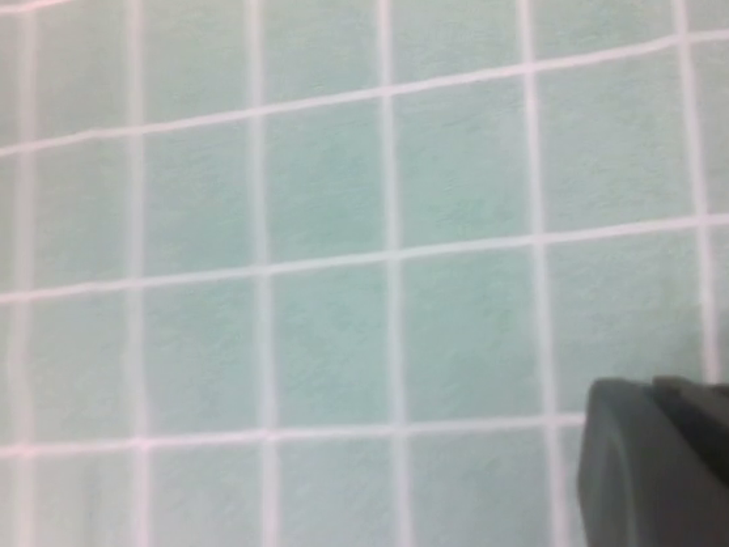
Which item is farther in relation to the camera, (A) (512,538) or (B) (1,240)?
(B) (1,240)

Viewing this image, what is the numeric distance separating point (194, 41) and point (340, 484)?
0.467ft

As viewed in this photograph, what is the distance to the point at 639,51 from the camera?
0.715ft

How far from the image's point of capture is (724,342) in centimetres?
20.2

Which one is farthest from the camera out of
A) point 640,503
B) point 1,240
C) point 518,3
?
point 1,240

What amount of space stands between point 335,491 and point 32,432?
9.9cm

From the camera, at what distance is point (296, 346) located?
0.23 metres

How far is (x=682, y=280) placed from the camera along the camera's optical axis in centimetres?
20.6

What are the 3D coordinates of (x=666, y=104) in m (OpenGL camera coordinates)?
(0.079, 0.045, -0.214)

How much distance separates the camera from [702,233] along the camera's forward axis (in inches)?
8.14

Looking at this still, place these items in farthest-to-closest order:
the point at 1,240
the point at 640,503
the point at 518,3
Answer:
the point at 1,240
the point at 518,3
the point at 640,503

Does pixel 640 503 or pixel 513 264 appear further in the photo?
pixel 513 264

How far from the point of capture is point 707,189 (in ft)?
0.68

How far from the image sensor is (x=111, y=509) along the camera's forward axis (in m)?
0.23

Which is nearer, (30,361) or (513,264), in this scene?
(513,264)

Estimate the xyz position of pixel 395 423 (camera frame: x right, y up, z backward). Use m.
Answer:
(0.009, -0.041, -0.218)

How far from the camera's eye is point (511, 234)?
0.22 m

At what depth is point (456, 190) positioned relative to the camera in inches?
8.80

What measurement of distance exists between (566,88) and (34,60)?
0.17 meters

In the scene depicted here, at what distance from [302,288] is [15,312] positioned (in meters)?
0.10

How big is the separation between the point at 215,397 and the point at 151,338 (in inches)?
1.09

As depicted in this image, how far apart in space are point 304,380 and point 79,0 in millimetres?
145

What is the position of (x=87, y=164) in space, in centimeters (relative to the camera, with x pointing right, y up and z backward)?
(-8.8, 3.5, -25.2)
